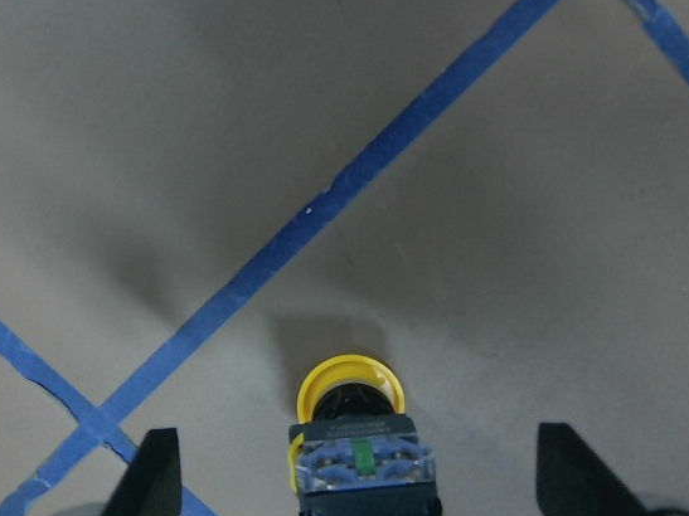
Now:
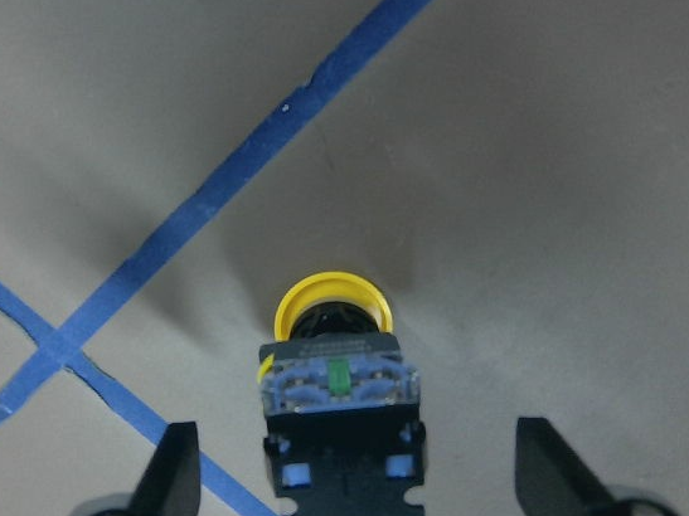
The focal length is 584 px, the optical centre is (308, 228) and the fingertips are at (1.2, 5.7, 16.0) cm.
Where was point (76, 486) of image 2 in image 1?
out of view
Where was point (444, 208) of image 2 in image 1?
[448, 297]
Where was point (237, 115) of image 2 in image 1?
[266, 217]
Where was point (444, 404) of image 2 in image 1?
[454, 477]
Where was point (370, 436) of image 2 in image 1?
[393, 510]
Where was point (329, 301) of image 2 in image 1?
[349, 383]
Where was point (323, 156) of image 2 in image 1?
[341, 252]
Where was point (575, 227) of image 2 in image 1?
[565, 313]
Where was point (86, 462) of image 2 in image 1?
out of view
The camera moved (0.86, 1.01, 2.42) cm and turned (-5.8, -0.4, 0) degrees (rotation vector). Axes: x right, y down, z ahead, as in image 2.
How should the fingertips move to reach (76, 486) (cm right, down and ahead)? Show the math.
Same point in image 1: out of view, so can't triangulate
Estimated depth ≈ 21.1 cm
Right of the camera = (x − centre x) × depth / focal length = (76 − 308) × 21.1 / 584 = -8.4 cm
Down from the camera = (y − centre y) × depth / focal length = (486 − 228) × 21.1 / 584 = 9.3 cm
From the fingertips = (right, down, depth) − fingertips = (-8.4, 9.3, 21.1) − (1.2, 5.7, 16.0) = (-9.6, 3.6, 5.1) cm
Between the fingers? no
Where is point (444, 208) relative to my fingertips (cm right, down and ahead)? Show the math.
Same point in image 1: (448, 297)
Lens distortion: small
With the camera's turn undone = (448, 297) rotated by (5.8, 0.4, 0) degrees = (451, 238)
Disparity in y = 238 − 208 = 30 px
Pixels from centre = 238 − 228 = 10 px
Depth = (focal length × move down − pixels from centre × move ahead) / disparity = (584 × 1.01 − 10 × 2.42) / 30 = (589.84 − 24.2) / 30 = 565.64 / 30 = 18.9 cm
Right of the camera = (x − centre x) × depth / focal length = (444 − 308) × 18.9 / 584 = 4.4 cm
Down from the camera = (y − centre y) × depth / focal length = (208 − 228) × 18.9 / 584 = -0.6 cm
From the fingertips = (right, down, depth) − fingertips = (4.4, -0.6, 18.9) − (1.2, 5.7, 16.0) = (3.2, -6.3, 2.9) cm
Between the fingers? no
